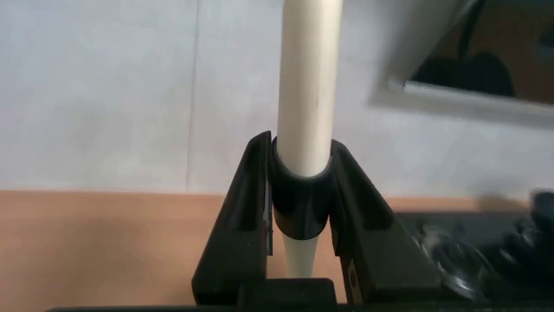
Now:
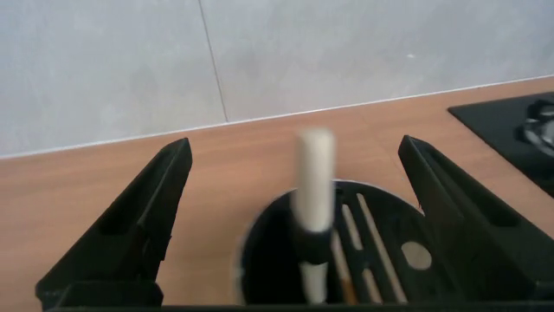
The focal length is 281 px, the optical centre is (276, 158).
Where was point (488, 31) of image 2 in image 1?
[403, 157]
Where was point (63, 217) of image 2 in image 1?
[8, 275]
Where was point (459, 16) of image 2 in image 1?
[385, 144]
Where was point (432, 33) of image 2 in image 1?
[365, 152]
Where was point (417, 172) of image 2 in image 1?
on the gripper
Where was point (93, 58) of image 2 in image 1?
[79, 119]
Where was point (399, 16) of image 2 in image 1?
[344, 137]
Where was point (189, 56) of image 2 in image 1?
[170, 134]
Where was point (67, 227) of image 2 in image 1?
[11, 287]
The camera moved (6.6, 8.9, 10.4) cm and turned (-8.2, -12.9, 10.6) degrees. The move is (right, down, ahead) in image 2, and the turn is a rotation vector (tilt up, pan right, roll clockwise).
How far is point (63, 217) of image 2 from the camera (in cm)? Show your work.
Match in image 1: (8, 275)
Lens distortion: small
Without the rotation = (8, 275) rotated by (8.2, 12.9, -10.6) degrees = (135, 249)
Disparity in x = 135 - 63 = 72 px
Pixels from centre = 135 - 276 = -141 px
Depth = (focal length * move right - pixels from centre * move ahead) / disparity = (281 * 6.6 - (-141) * 10.4) / 72 = (1854.6 - (-1466.4)) / 72 = 3321 / 72 = 46.1 cm
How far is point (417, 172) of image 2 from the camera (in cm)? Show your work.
Match in image 1: it moves with the camera, so can't triangulate
Estimated depth: about 10.9 cm
